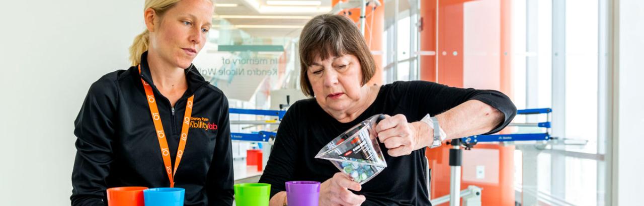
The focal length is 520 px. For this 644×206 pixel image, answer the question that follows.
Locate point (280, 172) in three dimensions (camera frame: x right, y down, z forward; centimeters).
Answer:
(-13, 23, 168)

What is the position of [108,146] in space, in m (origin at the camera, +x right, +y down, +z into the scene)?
(-0.59, 0.12, 1.43)

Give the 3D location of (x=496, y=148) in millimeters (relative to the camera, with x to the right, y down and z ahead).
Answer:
(1746, 456, 5164)

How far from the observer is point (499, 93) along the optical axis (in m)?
1.56

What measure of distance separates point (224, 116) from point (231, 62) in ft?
11.7

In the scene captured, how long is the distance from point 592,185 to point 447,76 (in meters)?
1.58

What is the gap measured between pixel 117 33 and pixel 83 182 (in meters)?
1.10

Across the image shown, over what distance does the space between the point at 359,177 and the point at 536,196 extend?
4531 mm

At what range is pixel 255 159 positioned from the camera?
5445 mm

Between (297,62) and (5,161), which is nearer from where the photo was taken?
(5,161)

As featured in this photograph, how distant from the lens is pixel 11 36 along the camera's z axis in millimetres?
1827

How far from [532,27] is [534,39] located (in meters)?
0.13

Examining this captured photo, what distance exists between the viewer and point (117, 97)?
148cm

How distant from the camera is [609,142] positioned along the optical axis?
11.3 ft

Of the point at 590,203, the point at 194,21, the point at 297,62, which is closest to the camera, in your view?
the point at 194,21

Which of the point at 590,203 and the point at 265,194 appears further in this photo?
the point at 590,203

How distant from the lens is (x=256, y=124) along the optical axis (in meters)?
4.34

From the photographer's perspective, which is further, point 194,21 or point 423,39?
point 423,39

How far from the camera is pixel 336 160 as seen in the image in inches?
42.5

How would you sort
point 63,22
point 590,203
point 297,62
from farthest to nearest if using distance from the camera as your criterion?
1. point 297,62
2. point 590,203
3. point 63,22

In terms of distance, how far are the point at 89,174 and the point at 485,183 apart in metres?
4.45

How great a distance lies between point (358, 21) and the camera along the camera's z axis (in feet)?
19.9

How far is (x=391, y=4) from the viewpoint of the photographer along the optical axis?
549cm
